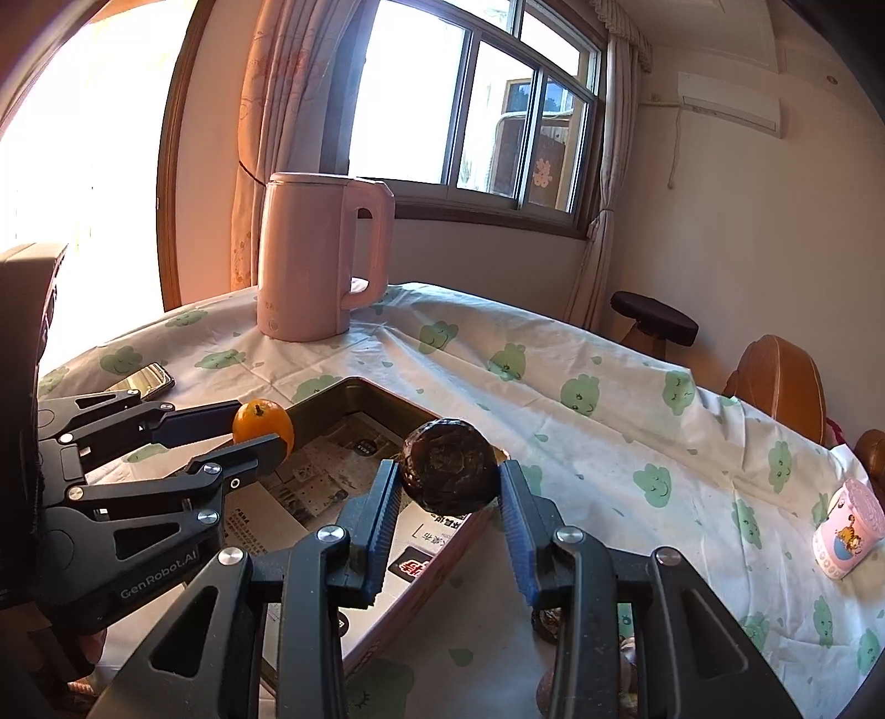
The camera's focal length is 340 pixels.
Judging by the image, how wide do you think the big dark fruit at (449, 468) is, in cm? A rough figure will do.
3

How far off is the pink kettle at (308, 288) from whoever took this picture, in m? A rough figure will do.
0.39

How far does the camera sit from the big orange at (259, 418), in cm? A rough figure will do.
15

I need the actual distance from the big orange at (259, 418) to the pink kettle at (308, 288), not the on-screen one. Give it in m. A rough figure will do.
0.28

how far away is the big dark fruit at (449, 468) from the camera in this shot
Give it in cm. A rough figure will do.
11

